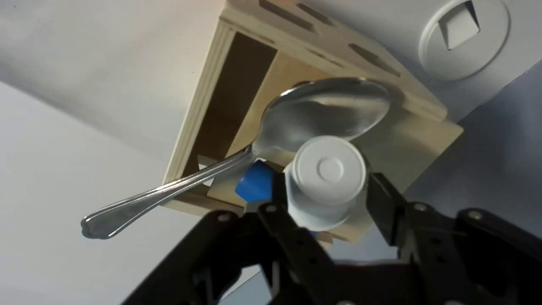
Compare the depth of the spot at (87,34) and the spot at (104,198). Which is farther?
The spot at (104,198) is the more distant one.

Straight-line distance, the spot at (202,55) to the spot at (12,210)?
About 34.1 cm, straight-line.

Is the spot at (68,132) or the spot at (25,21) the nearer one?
Looks like the spot at (25,21).

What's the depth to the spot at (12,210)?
The camera is 40.7 cm from the spot at (12,210).

